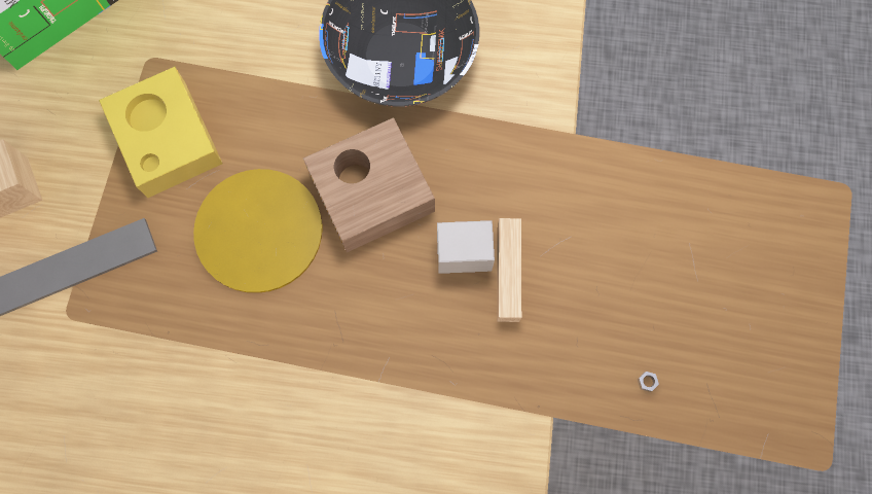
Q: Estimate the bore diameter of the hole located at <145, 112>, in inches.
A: 1.3 inches.
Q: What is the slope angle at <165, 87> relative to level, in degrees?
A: 0 deg.
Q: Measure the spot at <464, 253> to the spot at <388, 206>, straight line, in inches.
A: 2.6 inches.
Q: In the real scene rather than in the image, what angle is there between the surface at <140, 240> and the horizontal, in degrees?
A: 0 deg.
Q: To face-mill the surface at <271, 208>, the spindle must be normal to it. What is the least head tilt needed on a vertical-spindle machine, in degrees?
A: 0 deg.
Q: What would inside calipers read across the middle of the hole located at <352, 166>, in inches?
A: 1.1 inches.
